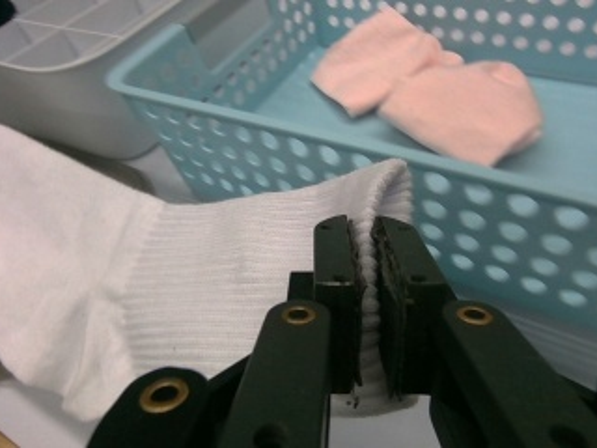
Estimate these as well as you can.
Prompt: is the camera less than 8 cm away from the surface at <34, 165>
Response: Nope.

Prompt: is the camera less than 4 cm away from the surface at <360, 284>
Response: Nope.

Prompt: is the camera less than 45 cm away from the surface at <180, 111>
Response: Yep.

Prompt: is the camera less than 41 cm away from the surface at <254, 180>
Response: Yep.

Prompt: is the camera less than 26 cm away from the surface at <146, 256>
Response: Yep.

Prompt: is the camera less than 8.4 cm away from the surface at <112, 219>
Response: Nope.

